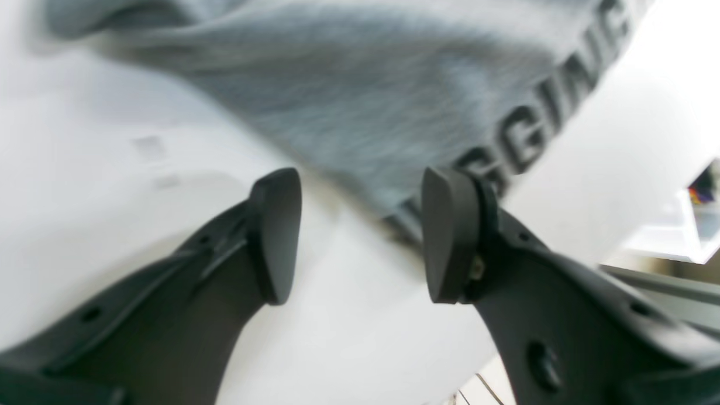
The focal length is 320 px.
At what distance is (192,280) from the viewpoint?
0.07 meters

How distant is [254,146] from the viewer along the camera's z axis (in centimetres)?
15.6

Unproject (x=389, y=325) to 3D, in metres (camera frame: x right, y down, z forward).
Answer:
(0.017, 0.068, 0.174)

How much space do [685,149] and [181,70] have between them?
35.9cm

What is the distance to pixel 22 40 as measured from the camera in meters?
0.13

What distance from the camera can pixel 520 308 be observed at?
0.07 meters

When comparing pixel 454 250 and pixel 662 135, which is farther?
pixel 662 135

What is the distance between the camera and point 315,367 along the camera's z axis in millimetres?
164

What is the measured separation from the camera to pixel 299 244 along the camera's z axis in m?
0.16

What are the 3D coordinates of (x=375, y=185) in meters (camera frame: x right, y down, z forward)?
(0.008, -0.009, 0.165)

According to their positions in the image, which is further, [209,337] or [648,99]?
[648,99]

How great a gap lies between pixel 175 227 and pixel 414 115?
0.430ft

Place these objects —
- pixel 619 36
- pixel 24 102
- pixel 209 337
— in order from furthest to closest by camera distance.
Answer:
1. pixel 619 36
2. pixel 24 102
3. pixel 209 337

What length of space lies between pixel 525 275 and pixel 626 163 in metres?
0.23

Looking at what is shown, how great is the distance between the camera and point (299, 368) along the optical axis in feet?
0.53

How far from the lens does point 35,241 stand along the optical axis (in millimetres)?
136

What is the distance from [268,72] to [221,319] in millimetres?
117

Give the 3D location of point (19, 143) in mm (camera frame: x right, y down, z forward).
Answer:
(-141, -24, 134)

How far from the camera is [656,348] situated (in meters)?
0.04

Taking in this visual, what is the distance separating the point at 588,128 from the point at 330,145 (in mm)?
182

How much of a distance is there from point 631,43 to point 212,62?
0.899 ft

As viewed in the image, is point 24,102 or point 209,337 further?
point 24,102

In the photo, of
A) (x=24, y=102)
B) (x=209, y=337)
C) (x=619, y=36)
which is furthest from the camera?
(x=619, y=36)
